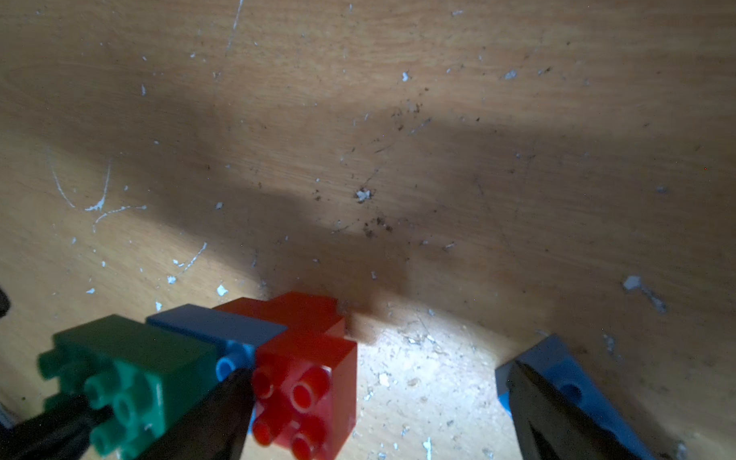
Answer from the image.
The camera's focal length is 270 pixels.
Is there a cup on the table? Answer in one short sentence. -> No, there is no cup in view.
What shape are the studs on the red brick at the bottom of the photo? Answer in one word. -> Round
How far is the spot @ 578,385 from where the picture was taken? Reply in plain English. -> Judging by eye, the spot @ 578,385 is 3.5 inches from the camera.
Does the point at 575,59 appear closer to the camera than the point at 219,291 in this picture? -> yes
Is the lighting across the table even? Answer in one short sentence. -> No, there are bright patches and dark shadows across the table.
